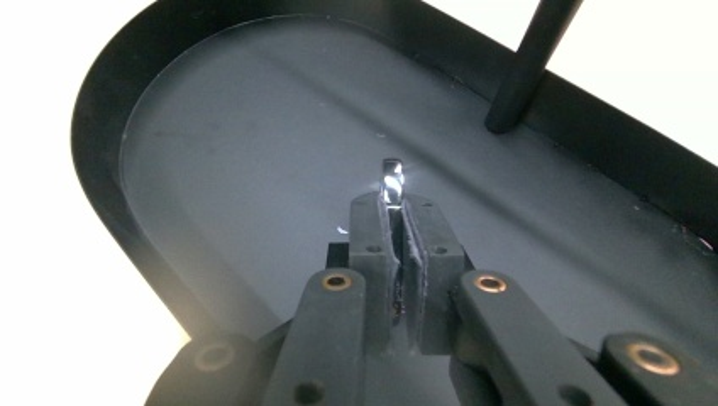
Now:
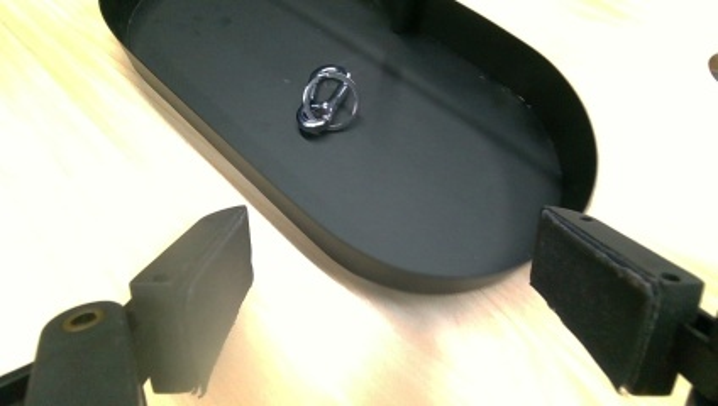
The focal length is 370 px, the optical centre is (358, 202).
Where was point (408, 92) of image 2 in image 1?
[527, 241]
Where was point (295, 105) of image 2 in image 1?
hidden
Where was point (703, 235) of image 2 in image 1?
out of view
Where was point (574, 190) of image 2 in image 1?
out of view
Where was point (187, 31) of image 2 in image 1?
[199, 147]
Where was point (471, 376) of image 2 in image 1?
out of view
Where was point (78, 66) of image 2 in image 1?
[55, 217]
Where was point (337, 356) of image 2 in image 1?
out of view
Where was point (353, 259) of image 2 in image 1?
out of view
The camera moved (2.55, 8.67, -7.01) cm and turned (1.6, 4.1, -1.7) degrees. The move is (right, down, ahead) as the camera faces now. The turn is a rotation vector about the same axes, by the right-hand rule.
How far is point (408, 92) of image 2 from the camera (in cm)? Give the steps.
Same point in image 1: (527, 241)
Lens distortion: small
Without the rotation = (527, 241) rotated by (-1.6, -4.1, 1.7) degrees = (495, 255)
Shift in y = 255 - 92 = 163 px
Pixels from centre = 255 - 202 = 53 px
Depth = (focal length * move down - pixels from centre * move ahead) / shift = (370 * 8.67 - 53 * (-7.01)) / 163 = (3207.9 - (-371.53)) / 163 = 3579.43 / 163 = 22.0 cm
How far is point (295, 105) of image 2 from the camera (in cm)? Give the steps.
Same point in image 1: hidden, so can't triangulate
Depth by eye ~ 20.9 cm
